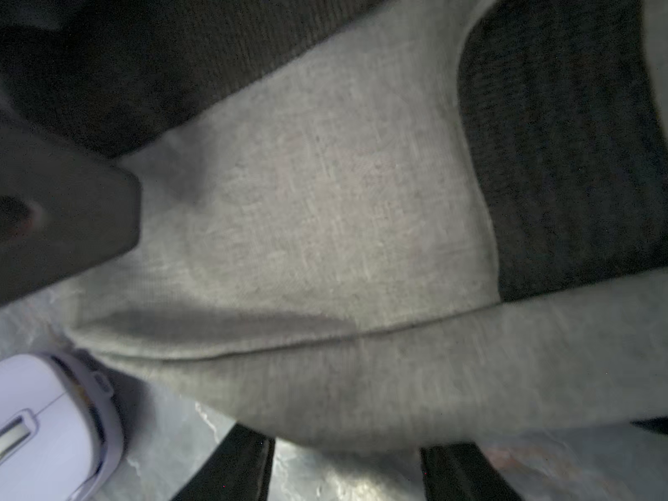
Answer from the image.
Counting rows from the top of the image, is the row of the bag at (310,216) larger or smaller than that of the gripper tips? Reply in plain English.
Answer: The row number is smaller for the bag at (310,216).
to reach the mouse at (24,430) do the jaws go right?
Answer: No
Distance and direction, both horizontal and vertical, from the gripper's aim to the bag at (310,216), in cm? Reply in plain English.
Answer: Needs 0.9 cm to the left and 6.0 cm up to point at the bag at (310,216).
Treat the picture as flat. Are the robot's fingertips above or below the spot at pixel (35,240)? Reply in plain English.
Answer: The robot's fingertips appear below the spot at pixel (35,240) in the picture.
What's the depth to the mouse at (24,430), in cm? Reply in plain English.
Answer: I'd estimate 9.5 cm.
